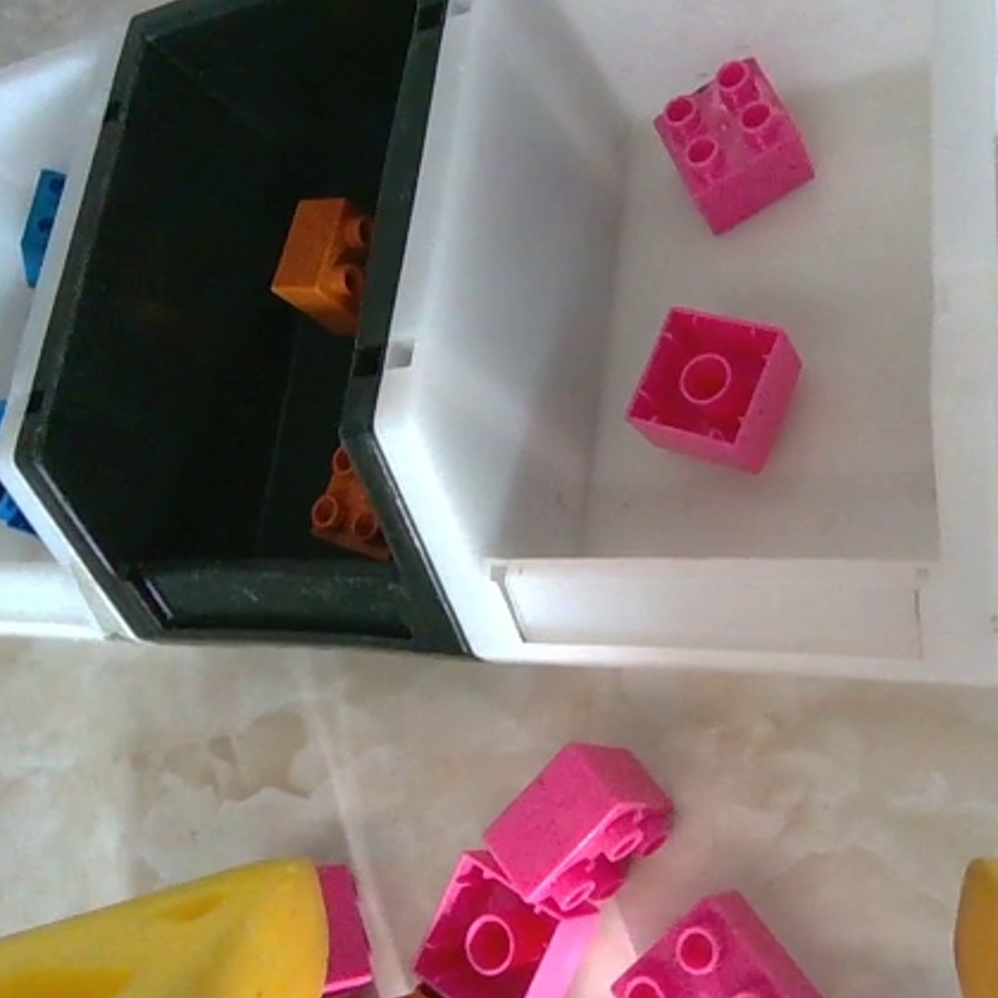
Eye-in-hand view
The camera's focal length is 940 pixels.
How far should the black container at (177, 437) move left/right, up/down and forward/back, in the camera's frame, to reach where the orange lego at (320, 275) is? Measure in mm.
Right by 43 millimetres / up by 49 millimetres / forward by 1 millimetre

Say right or left: where are the gripper jaws relative to the orange brick at (346, 525) in the photo?
Right

Would the fingertips stop short of being level with the orange brick at (346, 525) if the gripper moved 77 millimetres the way it points? (yes/no)
Yes

To reach the orange brick at (346, 525) in this image, which way should the orange lego at (320, 275) go vertically?
Down

